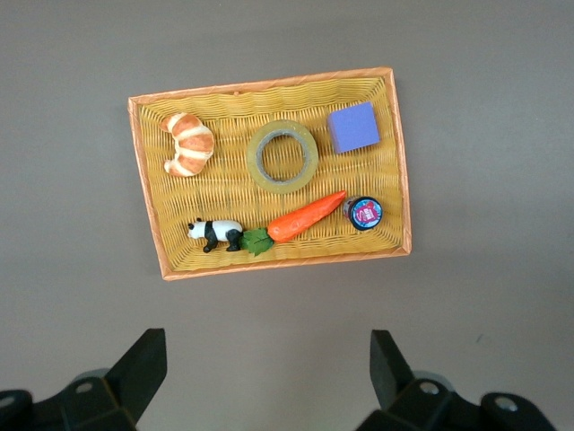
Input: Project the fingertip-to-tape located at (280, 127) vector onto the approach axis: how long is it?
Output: 37 cm.
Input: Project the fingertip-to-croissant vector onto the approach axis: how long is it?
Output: 38 cm.
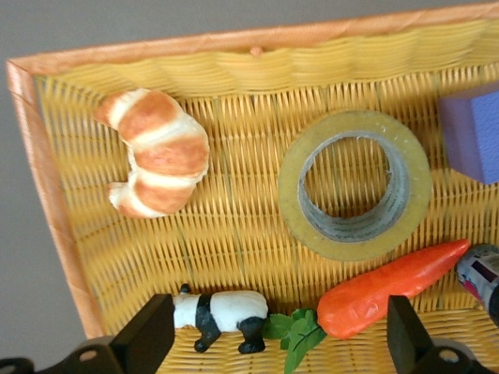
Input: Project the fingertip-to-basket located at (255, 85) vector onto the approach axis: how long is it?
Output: 13 cm.
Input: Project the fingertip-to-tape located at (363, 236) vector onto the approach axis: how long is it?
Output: 11 cm.
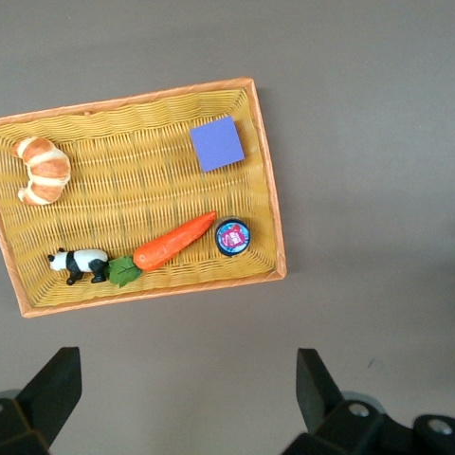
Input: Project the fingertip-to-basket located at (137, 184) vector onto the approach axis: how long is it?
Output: 41 cm.
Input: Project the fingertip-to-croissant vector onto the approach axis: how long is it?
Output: 36 cm.
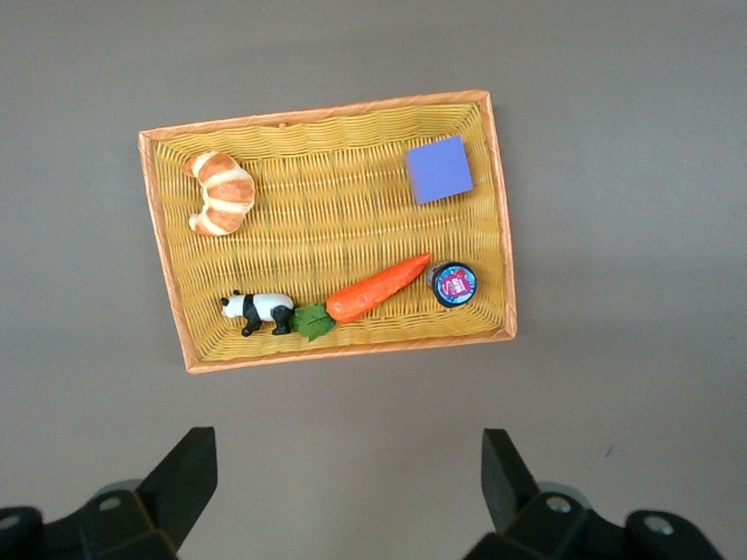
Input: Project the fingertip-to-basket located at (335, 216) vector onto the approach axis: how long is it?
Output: 41 cm.
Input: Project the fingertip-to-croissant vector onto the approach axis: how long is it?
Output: 36 cm.
